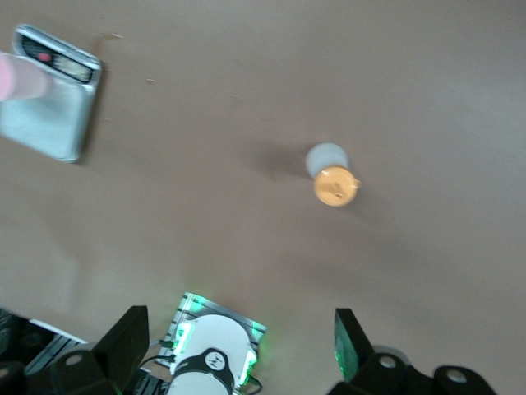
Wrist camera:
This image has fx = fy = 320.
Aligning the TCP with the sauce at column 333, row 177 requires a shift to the right.
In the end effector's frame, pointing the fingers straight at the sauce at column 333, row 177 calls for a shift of 10.1 cm to the right and 5.8 cm up.
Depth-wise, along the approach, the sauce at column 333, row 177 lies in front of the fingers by 25.5 cm.
